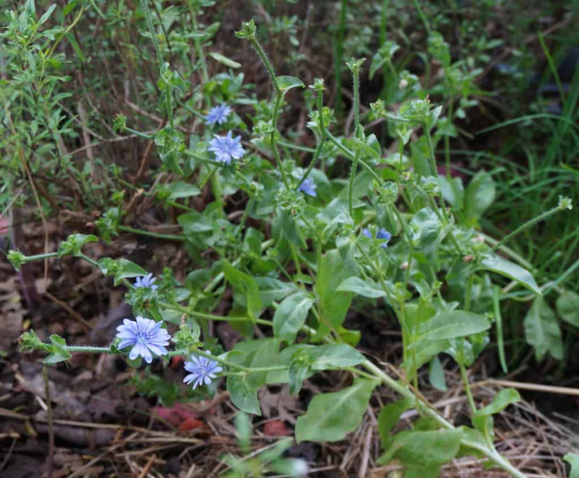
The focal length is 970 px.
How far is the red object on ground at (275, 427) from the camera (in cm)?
83.6
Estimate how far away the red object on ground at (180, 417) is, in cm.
84.2
